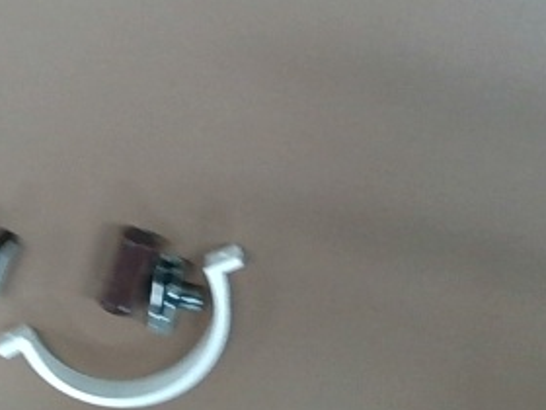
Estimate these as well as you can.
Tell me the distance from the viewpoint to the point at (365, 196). Approximately 56.8 cm
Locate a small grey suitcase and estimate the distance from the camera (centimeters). Not in this picture
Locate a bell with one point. Bell not found
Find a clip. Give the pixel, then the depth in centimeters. (139, 393), 59.0 cm
